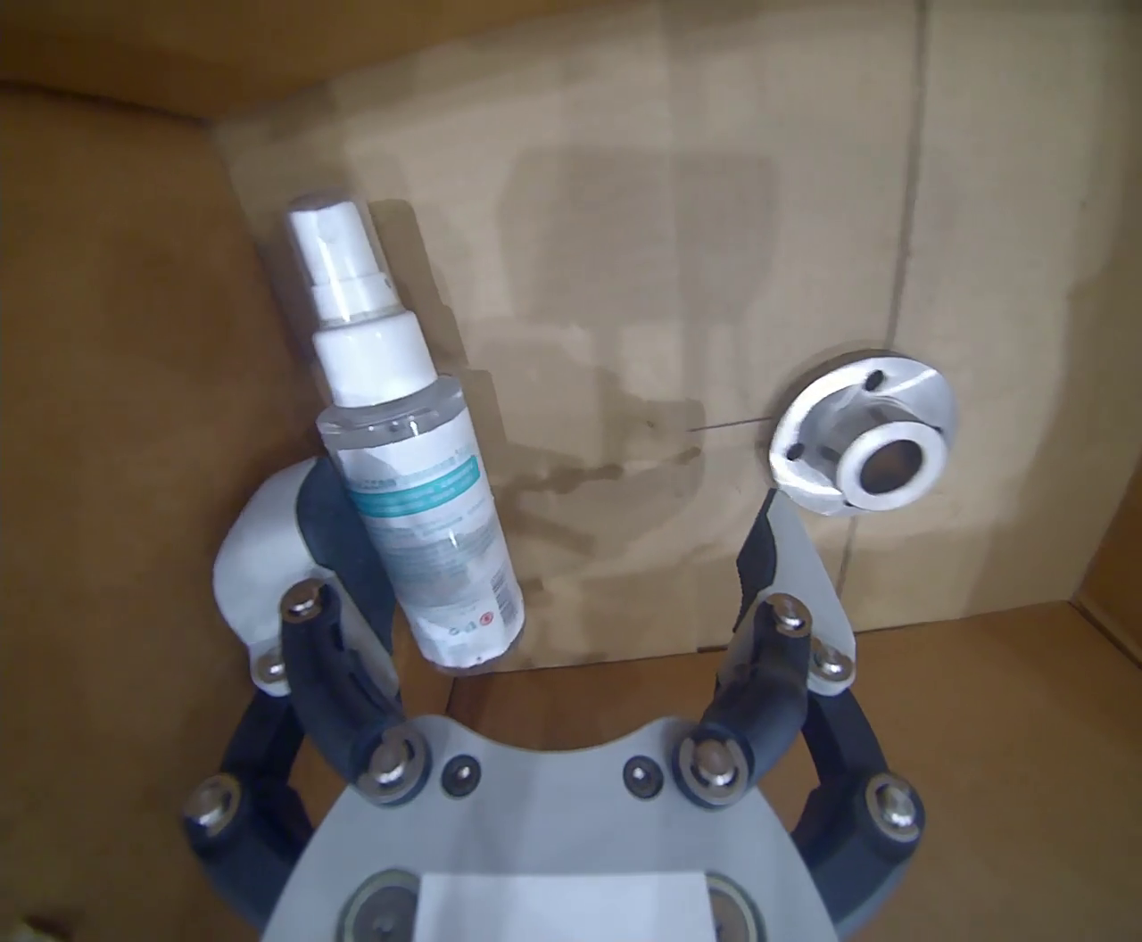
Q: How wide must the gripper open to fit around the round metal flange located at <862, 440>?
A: 0.060 m
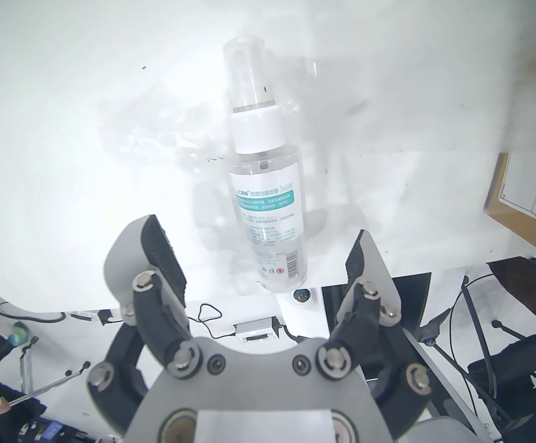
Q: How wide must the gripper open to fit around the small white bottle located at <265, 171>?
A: 0.035 m
